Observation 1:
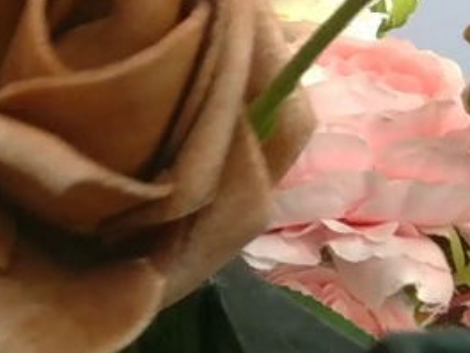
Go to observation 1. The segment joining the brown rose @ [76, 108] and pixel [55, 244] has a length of 1.6cm.
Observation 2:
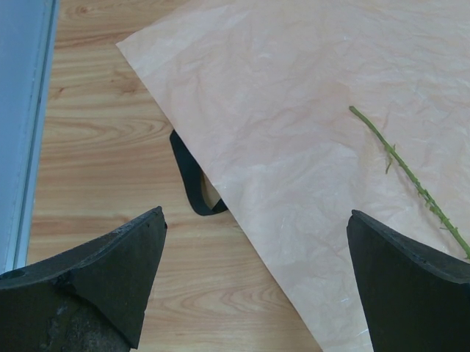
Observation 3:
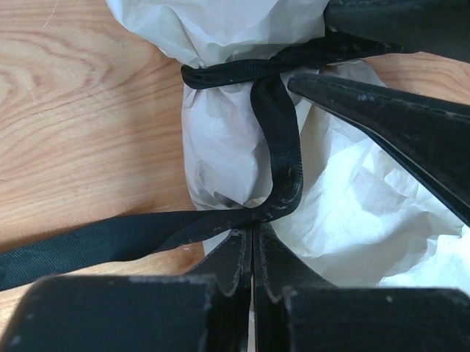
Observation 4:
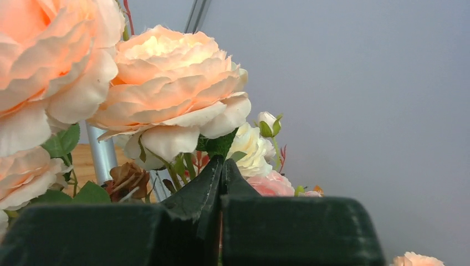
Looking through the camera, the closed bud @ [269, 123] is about 28.9cm away.
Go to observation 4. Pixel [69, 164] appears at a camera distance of 18.9cm.
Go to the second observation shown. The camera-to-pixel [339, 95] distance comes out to 37.2cm.
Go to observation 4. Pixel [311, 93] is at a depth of 39.9cm.
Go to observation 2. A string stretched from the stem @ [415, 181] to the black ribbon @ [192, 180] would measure 24.7cm.
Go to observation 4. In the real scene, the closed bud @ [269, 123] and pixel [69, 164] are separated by 20.5cm, point to point.
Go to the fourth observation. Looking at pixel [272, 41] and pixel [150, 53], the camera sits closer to pixel [150, 53].
